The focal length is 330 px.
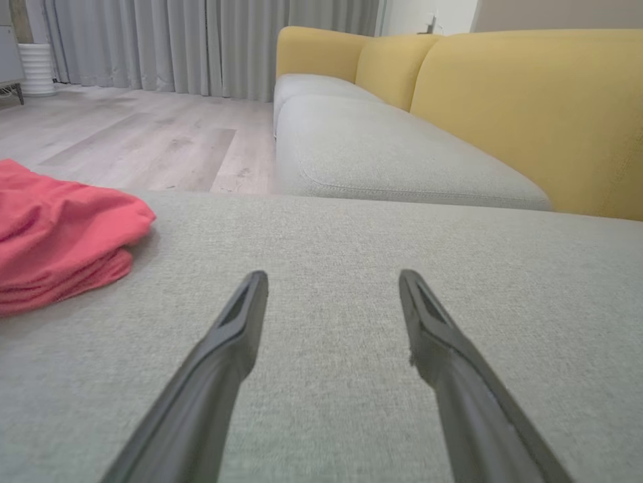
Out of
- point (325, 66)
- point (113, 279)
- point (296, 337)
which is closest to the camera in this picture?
point (296, 337)

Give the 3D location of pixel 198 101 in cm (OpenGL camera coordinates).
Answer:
(-110.3, 125.2, -303.2)

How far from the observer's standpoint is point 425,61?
1469 mm

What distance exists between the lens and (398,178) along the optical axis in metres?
0.633

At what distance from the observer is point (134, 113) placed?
7.898ft

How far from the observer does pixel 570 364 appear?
203 mm

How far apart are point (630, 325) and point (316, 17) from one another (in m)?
3.719

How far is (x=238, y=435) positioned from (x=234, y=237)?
0.598ft

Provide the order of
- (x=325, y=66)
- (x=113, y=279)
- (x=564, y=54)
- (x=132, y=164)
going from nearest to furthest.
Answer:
(x=113, y=279) < (x=564, y=54) < (x=132, y=164) < (x=325, y=66)

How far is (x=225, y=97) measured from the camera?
11.277ft

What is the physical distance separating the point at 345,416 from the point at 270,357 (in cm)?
5.4

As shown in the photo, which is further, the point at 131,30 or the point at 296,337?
the point at 131,30

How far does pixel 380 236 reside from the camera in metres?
0.329

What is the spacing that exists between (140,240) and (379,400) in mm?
236

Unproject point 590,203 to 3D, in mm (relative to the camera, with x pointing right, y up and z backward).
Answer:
(560, 79, -656)

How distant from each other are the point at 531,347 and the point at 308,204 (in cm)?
27.4

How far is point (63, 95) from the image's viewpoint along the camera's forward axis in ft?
8.821

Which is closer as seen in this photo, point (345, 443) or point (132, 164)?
point (345, 443)

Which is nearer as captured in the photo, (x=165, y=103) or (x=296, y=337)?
(x=296, y=337)

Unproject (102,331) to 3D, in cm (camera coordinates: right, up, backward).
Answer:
(-13.2, -5.4, -19.7)

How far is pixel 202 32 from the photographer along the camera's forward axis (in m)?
3.156

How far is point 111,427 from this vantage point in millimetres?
151

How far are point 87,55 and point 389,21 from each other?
9.120 ft
